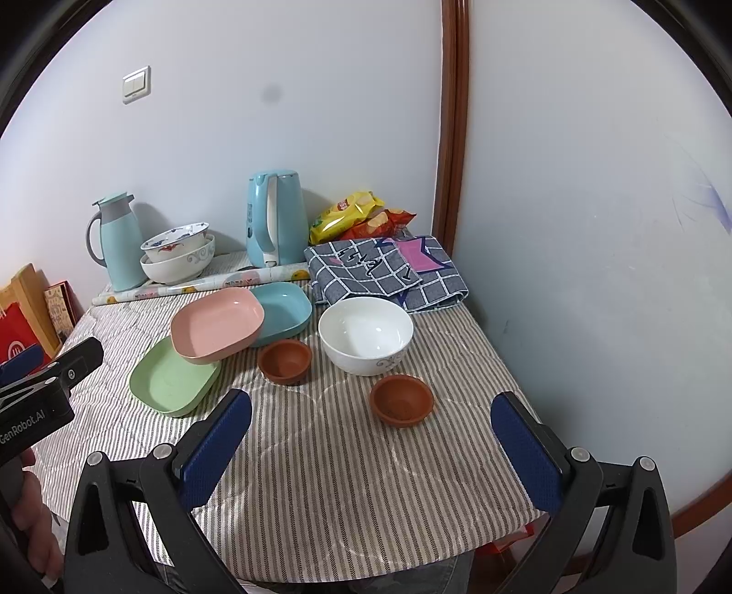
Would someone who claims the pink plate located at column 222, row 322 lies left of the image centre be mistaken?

no

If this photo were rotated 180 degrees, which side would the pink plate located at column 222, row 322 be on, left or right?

right

